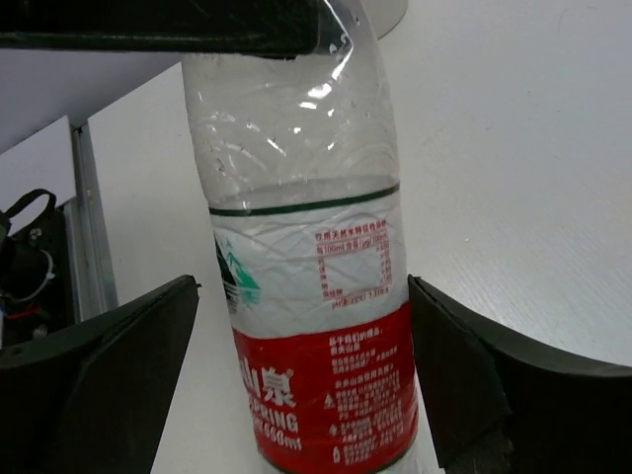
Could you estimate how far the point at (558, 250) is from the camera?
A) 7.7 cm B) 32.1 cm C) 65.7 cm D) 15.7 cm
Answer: B) 32.1 cm
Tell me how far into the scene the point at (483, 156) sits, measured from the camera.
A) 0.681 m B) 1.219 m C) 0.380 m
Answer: C) 0.380 m
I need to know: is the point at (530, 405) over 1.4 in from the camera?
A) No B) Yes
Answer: B) Yes
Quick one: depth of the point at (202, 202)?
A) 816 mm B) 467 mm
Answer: B) 467 mm
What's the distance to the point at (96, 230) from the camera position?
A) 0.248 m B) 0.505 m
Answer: B) 0.505 m
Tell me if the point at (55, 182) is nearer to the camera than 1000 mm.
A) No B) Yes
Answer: B) Yes
